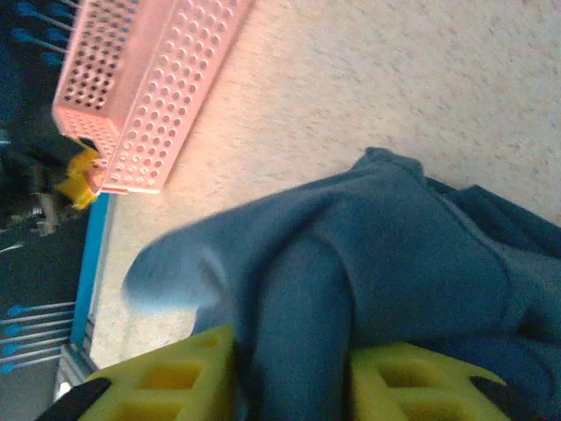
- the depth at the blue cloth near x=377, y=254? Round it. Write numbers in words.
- eight centimetres
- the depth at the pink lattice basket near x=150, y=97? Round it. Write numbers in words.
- thirty-nine centimetres
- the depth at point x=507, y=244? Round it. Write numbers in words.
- nineteen centimetres
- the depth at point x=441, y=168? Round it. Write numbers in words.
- twenty-five centimetres
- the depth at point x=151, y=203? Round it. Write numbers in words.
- forty-nine centimetres
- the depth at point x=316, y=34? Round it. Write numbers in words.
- thirty-three centimetres
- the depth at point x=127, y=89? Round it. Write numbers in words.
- fifty-two centimetres
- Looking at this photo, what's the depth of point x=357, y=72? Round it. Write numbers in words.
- thirty centimetres
